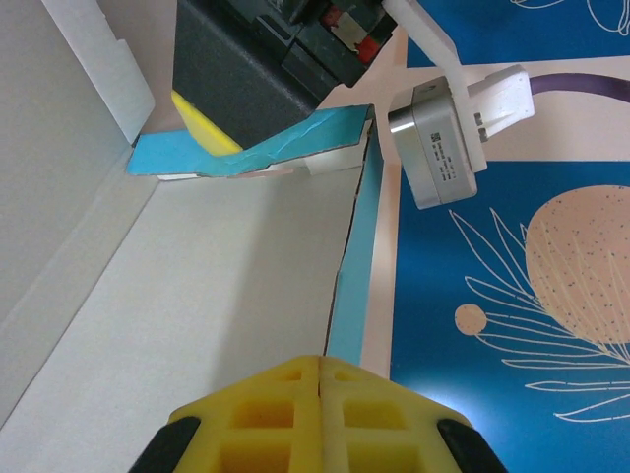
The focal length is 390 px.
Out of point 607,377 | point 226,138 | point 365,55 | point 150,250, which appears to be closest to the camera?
point 365,55

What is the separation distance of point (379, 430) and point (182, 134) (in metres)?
0.187

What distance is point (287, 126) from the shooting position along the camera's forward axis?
0.142 metres

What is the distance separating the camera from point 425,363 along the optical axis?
45.3 cm

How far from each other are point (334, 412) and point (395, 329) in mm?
418

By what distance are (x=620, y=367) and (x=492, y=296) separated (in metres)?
0.143

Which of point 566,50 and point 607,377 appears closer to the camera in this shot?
point 607,377

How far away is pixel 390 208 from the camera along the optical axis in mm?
484

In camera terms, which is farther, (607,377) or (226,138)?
(607,377)

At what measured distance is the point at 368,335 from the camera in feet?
1.550

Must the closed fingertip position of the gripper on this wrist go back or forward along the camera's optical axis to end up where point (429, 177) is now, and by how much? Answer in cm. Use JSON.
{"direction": "forward", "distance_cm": 6.2}

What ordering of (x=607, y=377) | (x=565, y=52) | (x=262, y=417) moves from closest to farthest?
(x=262, y=417)
(x=607, y=377)
(x=565, y=52)

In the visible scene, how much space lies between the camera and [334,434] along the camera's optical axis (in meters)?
0.060

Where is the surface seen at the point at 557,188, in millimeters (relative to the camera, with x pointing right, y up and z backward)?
(282, 55, -441)

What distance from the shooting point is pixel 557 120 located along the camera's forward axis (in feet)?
1.475

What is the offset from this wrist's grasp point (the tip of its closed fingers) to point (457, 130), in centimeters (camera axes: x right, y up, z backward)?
(5.2, 7.3, -4.9)

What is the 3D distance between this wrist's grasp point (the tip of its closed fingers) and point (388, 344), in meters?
0.394

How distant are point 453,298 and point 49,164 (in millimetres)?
417

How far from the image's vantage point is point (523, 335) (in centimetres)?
43.3

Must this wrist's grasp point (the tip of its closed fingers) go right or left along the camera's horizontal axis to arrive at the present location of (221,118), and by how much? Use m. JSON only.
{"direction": "left", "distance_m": 0.037}

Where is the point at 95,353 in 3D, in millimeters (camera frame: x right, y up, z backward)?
(-91, -49, -161)

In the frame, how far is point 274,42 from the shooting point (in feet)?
0.421

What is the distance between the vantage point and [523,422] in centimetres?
42.3

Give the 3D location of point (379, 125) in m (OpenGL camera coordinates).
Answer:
(0.086, 0.144, -0.502)

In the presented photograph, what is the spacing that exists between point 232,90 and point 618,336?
47.6cm

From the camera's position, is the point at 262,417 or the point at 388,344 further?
the point at 388,344

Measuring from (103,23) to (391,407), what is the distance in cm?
20.6
